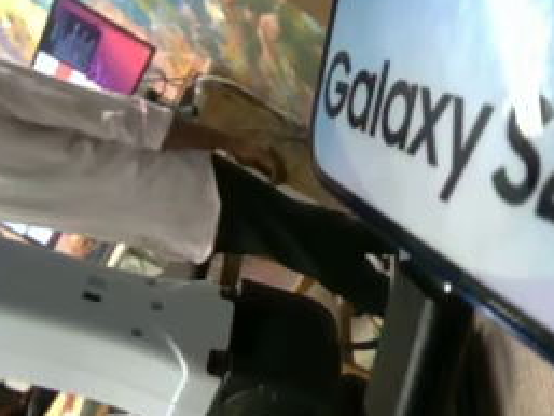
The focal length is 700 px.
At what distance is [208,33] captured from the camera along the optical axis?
2.685 meters

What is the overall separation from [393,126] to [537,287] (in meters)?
0.031

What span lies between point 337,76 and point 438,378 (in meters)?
0.042

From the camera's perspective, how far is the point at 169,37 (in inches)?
107.18

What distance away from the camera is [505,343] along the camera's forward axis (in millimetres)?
430

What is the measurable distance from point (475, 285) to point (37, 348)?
30.9 centimetres

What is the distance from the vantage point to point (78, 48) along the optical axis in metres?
2.573

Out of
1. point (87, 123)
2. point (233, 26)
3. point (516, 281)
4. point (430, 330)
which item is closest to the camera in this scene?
point (516, 281)

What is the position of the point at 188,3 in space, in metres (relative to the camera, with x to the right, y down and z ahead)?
(-0.304, -0.735, 2.632)

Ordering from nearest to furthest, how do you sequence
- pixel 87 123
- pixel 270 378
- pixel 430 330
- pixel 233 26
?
pixel 430 330 → pixel 270 378 → pixel 87 123 → pixel 233 26

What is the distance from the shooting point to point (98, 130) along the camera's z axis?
54.32 inches

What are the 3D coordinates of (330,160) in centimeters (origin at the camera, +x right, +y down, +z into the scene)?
(0.7, -0.6, 9.4)

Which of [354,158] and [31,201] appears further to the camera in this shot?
[31,201]

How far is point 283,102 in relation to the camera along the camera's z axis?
279.2cm

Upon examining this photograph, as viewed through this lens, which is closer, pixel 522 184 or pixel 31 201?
pixel 522 184

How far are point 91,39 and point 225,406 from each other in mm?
2390

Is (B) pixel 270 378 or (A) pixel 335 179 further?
(B) pixel 270 378

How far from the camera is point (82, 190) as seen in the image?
1393mm

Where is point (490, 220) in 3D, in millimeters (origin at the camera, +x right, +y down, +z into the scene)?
(18, 1, 58)

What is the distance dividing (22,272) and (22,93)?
107.2cm

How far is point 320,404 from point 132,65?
2.364 meters

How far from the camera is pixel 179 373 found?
0.338 metres

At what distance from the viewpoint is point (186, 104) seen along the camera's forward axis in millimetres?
2451
